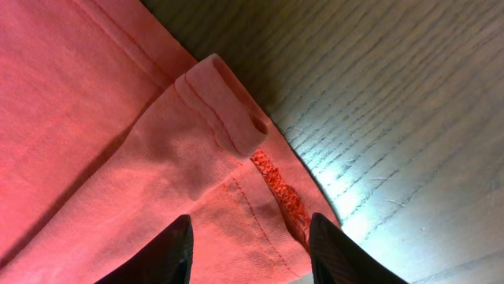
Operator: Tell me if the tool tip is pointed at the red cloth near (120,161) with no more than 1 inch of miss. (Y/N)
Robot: N.
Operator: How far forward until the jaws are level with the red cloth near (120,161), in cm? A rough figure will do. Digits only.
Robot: 3
